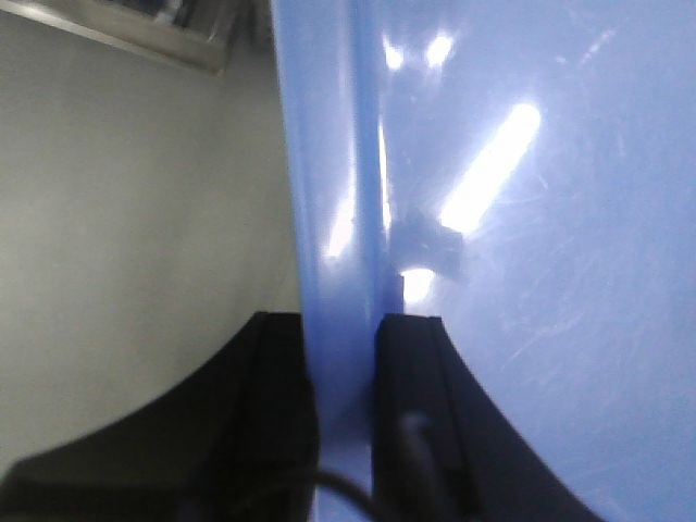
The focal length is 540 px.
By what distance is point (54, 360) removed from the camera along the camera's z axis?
3.184 ft

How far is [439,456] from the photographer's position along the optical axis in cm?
7.1

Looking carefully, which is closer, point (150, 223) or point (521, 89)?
point (521, 89)

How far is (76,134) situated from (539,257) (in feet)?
3.136

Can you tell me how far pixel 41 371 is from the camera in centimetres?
97.2

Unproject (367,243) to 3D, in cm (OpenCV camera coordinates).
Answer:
(0.7, 0.1, 11.0)

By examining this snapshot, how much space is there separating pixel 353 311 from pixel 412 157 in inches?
2.17

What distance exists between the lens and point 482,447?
0.072 meters

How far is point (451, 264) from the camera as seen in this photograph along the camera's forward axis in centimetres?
15.3

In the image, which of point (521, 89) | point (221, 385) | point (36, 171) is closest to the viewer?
point (221, 385)

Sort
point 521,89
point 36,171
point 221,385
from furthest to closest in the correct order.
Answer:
1. point 36,171
2. point 521,89
3. point 221,385

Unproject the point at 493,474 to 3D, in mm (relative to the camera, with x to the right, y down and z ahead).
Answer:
(19, 29, 66)

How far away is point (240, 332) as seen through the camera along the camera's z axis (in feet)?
0.335

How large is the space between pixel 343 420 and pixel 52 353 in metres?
1.020

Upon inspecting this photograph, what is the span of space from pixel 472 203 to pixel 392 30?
0.050 meters

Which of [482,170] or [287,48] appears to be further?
[482,170]

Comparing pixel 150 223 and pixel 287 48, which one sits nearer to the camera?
pixel 287 48

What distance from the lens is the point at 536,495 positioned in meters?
0.063

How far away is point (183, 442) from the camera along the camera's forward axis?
6.6 cm

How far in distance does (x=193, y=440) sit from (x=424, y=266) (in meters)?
0.097

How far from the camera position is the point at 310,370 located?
9.5cm

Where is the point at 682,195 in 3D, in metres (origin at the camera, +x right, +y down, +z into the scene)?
(0.096, -0.012, 0.150)

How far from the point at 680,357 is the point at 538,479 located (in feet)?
0.413
